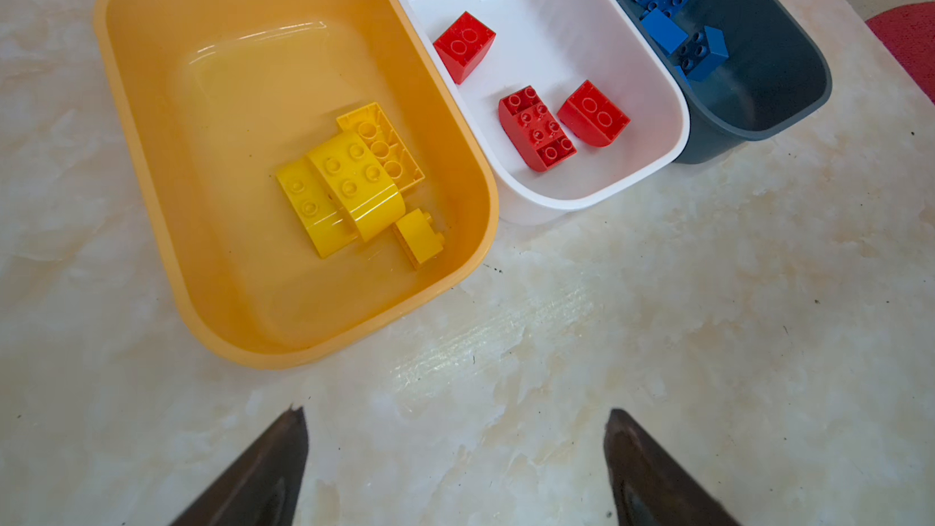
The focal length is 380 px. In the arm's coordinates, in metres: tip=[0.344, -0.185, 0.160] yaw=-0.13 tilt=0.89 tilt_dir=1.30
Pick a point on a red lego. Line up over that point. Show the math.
Red lego: at (464, 44)
Going straight down, the gripper lands at: (409, 406)
Gap right in the image ≈ 0.033 m
Gap up in the image ≈ 0.243 m
Image right, in the arm's axes = (cos(yaw), sin(yaw)) = (cos(-0.13), sin(-0.13)) = (0.992, -0.130)
Image up, in the arm's axes = (-sin(yaw), cos(yaw)) = (0.130, 0.992)
Move = gap right × image right + gap up × image up = 0.033 × (0.992, -0.130) + 0.243 × (0.130, 0.992) = (0.064, 0.237) m
Target = tip + move = (0.344, -0.185) + (0.064, 0.237) = (0.408, 0.052) m
Distance to move = √(0.064² + 0.237²) = 0.245 m
Lined up before moving (within 0.02 m)? 0.245 ≥ 0.02, so no
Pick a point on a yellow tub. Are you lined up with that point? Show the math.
Yellow tub: at (254, 35)
Going straight down, the gripper lands at: (409, 406)
Gap right in the image ≈ -0.127 m
Gap up in the image ≈ 0.240 m
Image right, in the arm's axes = (cos(yaw), sin(yaw)) = (cos(-0.13), sin(-0.13)) = (0.992, -0.130)
Image up, in the arm's axes = (-sin(yaw), cos(yaw)) = (0.130, 0.992)
Move = gap right × image right + gap up × image up = -0.127 × (0.992, -0.130) + 0.240 × (0.130, 0.992) = (-0.095, 0.255) m
Target = tip + move = (0.344, -0.185) + (-0.095, 0.255) = (0.249, 0.070) m
Distance to move = √((-0.095)² + 0.255²) = 0.272 m
Lined up (within 0.02 m)? 0.272 ≥ 0.02, so no
